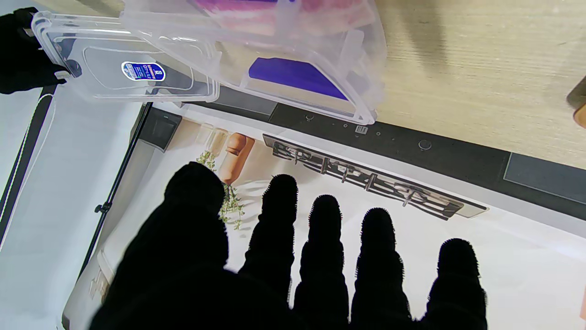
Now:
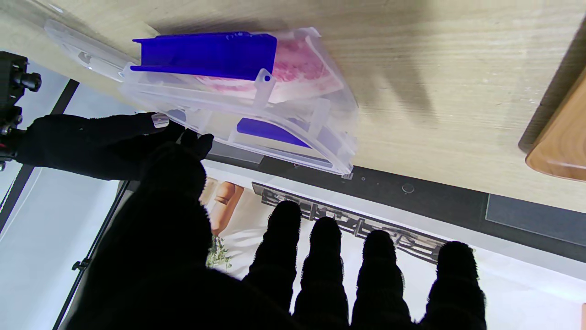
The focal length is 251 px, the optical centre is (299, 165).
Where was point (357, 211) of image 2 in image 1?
[370, 167]
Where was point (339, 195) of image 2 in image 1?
[352, 150]
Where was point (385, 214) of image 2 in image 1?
[399, 170]
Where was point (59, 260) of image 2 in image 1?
[82, 203]
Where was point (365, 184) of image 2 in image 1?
[379, 140]
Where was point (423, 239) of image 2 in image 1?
[436, 196]
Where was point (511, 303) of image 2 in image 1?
[518, 260]
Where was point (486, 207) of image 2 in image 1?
[506, 166]
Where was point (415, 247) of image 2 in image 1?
[427, 203]
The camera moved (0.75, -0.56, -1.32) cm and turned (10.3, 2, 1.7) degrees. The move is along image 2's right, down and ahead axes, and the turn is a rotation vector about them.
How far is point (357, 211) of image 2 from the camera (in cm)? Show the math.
In image 1: (370, 167)
Lens distortion: small
Corrected for the turn = (370, 167) rotated by (-10.3, -2, -1.7) degrees = (362, 210)
Disparity in x = 362 - 357 = 5 px, too small to triangulate
Estimated depth ≈ 53.4 cm
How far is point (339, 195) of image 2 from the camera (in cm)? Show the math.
In image 1: (352, 150)
Lens distortion: small
Corrected for the turn = (352, 150) rotated by (-10.3, -2, -1.7) degrees = (343, 194)
Disparity in x = 343 - 339 = 4 px, too small to triangulate
Estimated depth ≈ 56.8 cm
